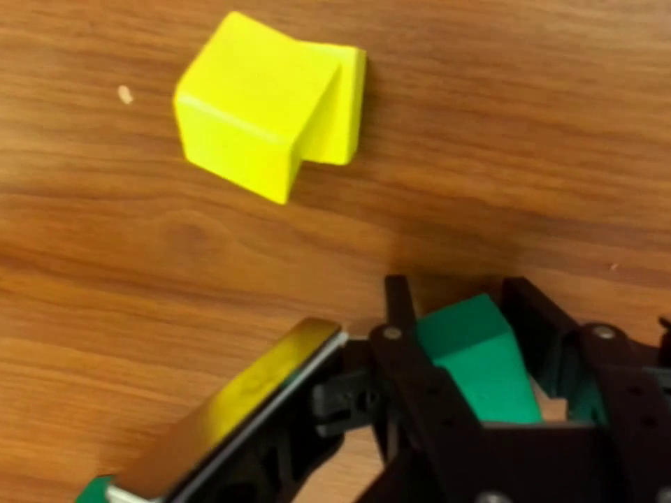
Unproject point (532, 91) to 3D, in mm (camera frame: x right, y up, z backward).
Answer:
(59, 48, -150)

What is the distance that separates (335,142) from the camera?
0.14m

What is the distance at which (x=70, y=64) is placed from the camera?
6.69 inches

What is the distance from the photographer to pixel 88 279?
197 millimetres

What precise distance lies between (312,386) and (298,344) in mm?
13

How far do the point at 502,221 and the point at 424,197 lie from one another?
2.7cm

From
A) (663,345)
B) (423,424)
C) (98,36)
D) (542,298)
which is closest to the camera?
(423,424)

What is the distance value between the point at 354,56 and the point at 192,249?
0.295 ft

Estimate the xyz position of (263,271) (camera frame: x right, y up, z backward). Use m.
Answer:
(-0.025, -0.007, -0.181)

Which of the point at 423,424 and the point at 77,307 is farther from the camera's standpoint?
the point at 77,307

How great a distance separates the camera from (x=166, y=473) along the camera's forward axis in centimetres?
8.5

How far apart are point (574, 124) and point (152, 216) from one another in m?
0.14

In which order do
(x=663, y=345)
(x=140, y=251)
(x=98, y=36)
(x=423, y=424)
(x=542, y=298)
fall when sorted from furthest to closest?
(x=140, y=251)
(x=98, y=36)
(x=542, y=298)
(x=663, y=345)
(x=423, y=424)

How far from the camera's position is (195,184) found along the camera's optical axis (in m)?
0.17

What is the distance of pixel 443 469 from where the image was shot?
7.5 centimetres

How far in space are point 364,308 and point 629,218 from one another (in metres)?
0.09

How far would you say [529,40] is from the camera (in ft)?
0.48

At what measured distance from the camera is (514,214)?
0.532 feet

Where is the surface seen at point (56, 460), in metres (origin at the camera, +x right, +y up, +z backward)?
(-0.117, -0.089, -0.228)

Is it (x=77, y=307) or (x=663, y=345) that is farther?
(x=77, y=307)

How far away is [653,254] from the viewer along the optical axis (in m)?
0.16

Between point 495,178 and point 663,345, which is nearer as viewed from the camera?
point 663,345

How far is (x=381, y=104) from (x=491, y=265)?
0.211ft
